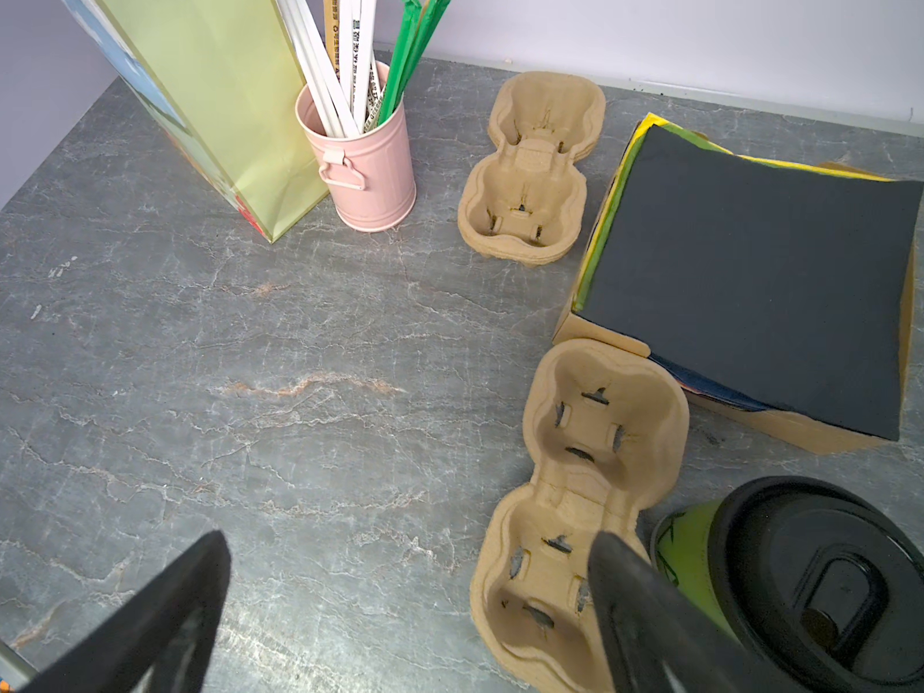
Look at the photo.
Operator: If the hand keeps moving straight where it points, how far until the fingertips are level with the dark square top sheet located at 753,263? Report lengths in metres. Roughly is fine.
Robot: 0.23 m
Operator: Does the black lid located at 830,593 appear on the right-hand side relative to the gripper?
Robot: yes
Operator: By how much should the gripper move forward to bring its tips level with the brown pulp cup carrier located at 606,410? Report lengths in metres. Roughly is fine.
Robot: 0.20 m
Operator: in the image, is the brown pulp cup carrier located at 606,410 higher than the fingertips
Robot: yes
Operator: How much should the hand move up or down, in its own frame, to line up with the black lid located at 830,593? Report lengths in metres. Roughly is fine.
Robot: 0.09 m down
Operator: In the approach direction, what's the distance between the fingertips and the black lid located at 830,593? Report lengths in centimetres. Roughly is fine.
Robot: 4 cm
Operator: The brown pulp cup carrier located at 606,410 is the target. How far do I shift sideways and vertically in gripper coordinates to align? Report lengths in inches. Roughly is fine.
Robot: 7 in to the right, then 4 in down
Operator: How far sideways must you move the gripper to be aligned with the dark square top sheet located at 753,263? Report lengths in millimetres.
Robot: 272 mm to the right
